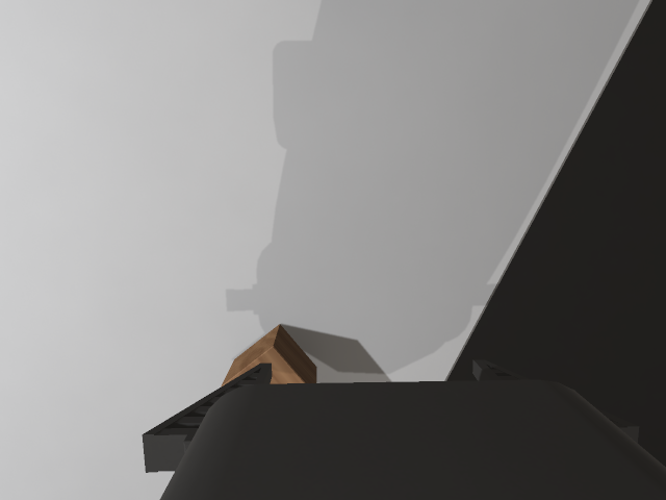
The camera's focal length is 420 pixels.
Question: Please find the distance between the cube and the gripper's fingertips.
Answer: About 6 centimeters

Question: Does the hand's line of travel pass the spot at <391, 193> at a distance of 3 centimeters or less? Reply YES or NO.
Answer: NO

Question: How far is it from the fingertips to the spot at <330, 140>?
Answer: About 11 centimeters

